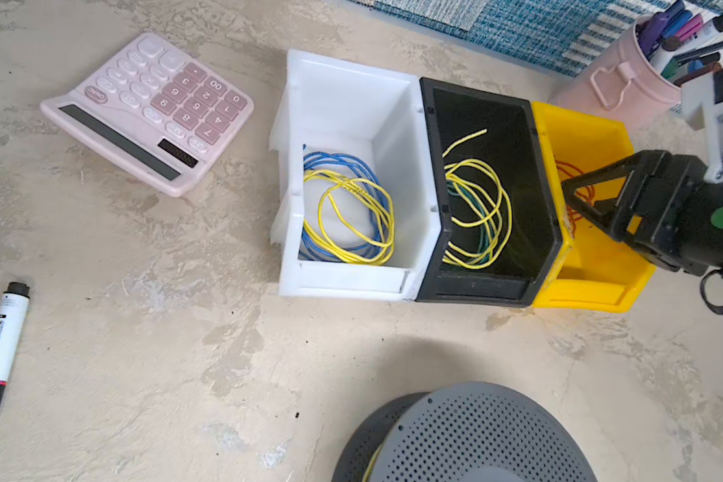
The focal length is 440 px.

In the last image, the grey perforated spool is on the right.
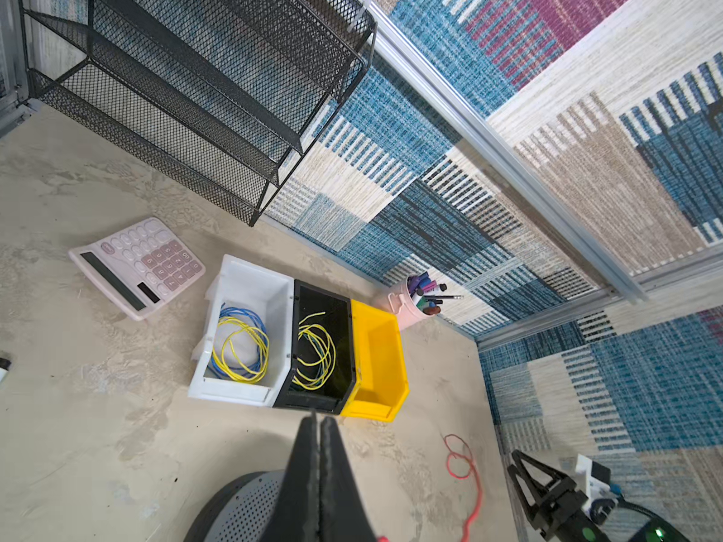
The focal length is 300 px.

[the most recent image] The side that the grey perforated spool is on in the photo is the left.
